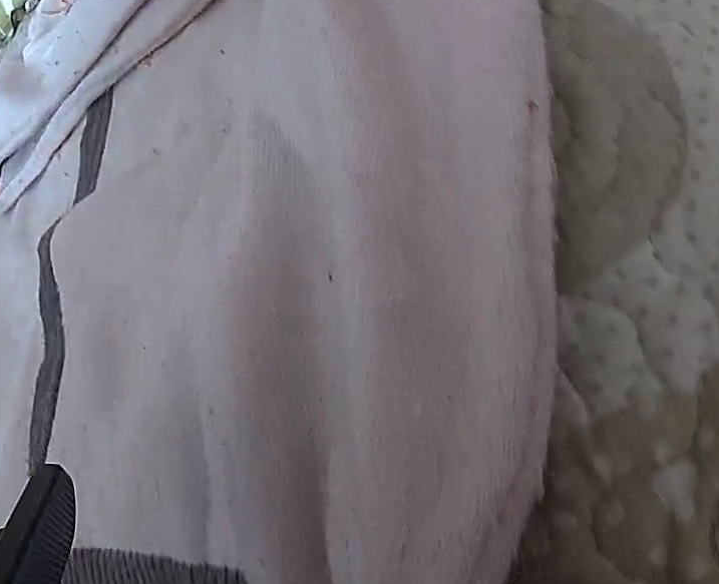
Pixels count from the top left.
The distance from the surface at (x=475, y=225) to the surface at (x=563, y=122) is 3.0 centimeters.
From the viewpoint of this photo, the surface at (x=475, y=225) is 10.3 centimeters away.
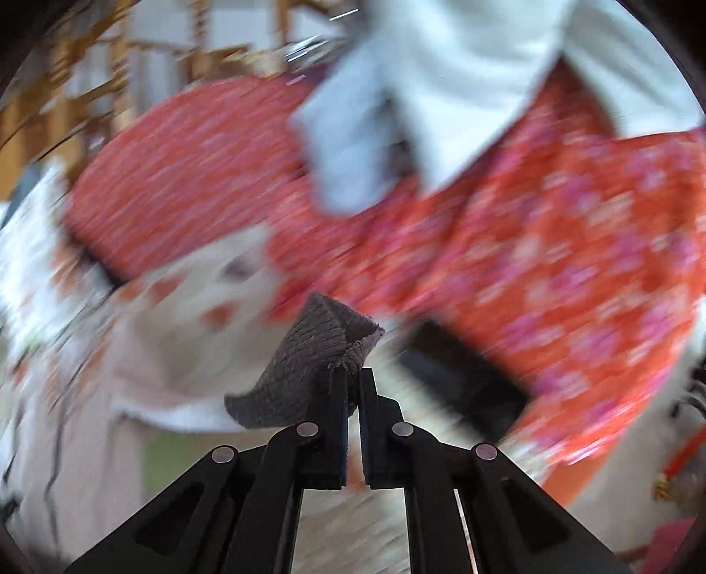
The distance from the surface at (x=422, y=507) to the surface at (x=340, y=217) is 45.0 centimeters.
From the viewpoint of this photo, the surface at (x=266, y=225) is 51.9 centimeters away.
